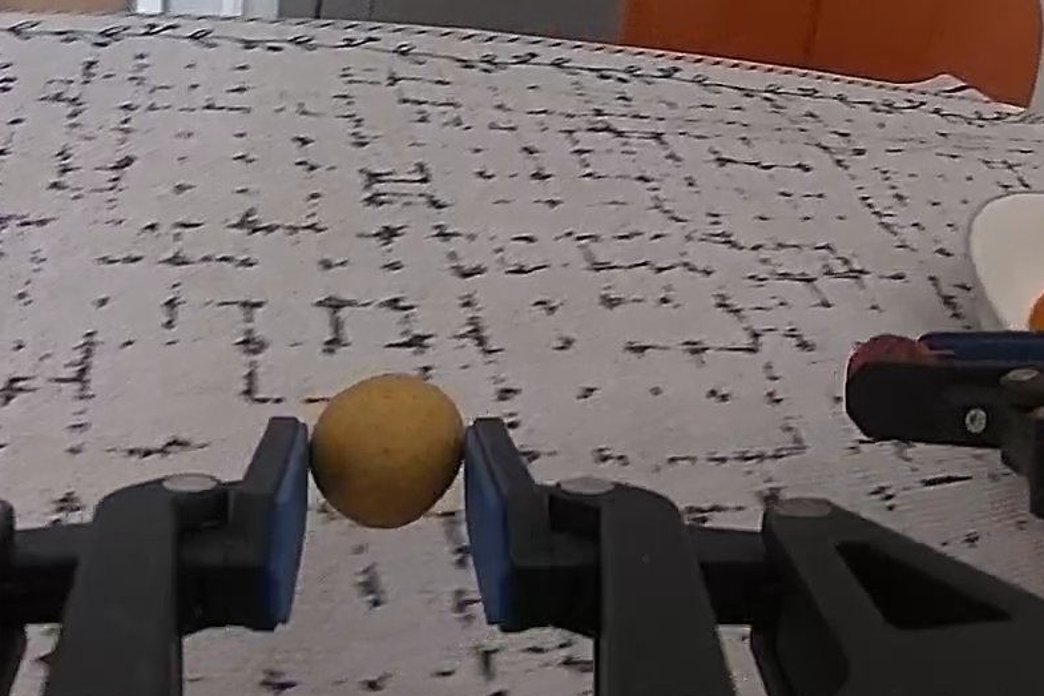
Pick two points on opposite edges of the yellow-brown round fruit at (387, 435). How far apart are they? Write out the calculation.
True span: about 2.3 cm
Endpoints: (387, 375), (387, 527)
Span in pixels = 527 - 375 = 152 px
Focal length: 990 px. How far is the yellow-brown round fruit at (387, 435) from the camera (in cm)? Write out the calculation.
Distance = focal length * true span / span in pixels = 990 * 2.3 / 152 = 15.0 cm
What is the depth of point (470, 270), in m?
0.314
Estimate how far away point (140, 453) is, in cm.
22.8
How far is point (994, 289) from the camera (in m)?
0.305
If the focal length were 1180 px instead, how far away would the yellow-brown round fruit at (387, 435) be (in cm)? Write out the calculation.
Distance = focal length * true span / span in pixels = 1180 * 2.3 / 152 = 17.9 cm
